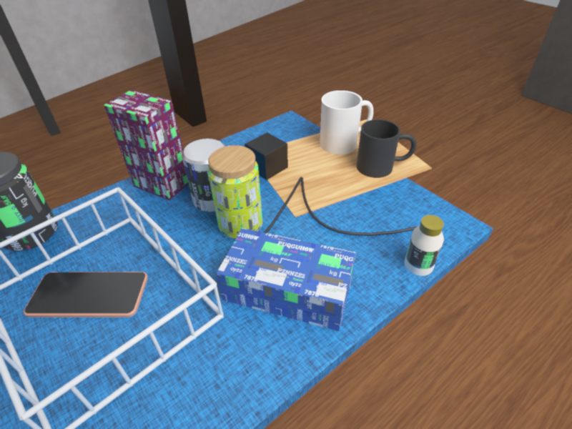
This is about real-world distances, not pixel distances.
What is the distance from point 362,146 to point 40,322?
58.8 cm

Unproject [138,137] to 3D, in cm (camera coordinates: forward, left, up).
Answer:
(65.0, 24.4, 12.7)

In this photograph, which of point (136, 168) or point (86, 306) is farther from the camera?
point (136, 168)

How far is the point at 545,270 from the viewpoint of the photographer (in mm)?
1569

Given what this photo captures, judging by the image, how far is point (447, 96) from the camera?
8.729 feet

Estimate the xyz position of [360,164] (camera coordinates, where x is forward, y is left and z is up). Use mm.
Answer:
(764, -144, 98)

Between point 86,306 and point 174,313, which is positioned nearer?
point 174,313

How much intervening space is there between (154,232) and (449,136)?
2121mm

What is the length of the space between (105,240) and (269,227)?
0.273 m

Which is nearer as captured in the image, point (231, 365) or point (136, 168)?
point (231, 365)

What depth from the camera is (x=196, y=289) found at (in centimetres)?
56.9

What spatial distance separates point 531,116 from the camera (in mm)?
2445

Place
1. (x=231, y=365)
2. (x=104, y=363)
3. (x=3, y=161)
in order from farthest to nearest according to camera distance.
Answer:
(x=3, y=161) > (x=231, y=365) > (x=104, y=363)

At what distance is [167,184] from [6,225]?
248mm

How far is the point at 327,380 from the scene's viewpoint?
1.264m

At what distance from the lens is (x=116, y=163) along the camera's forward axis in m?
2.172

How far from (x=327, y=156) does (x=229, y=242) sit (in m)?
0.295

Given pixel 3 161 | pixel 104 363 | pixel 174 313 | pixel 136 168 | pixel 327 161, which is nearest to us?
pixel 104 363

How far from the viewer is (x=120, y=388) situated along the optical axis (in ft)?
1.528

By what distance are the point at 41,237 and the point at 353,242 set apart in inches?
20.02

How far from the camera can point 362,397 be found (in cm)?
122.4

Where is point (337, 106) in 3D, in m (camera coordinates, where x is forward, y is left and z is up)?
(0.830, -0.109, 0.227)

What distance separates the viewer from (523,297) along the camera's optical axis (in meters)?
1.480
